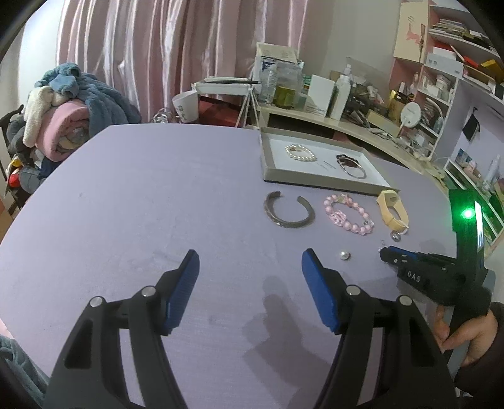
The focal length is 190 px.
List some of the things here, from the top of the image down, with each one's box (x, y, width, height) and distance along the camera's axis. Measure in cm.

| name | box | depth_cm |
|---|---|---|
| white paper cup | [172, 90, 27, 33] | 59.7 |
| white tray | [261, 128, 138, 67] | 35.6 |
| silver bangle | [285, 144, 32, 17] | 41.7 |
| yellow wristwatch | [377, 190, 32, 43] | 30.0 |
| silver bangle | [264, 191, 51, 37] | 25.7 |
| pink bead bracelet | [324, 193, 50, 43] | 26.2 |

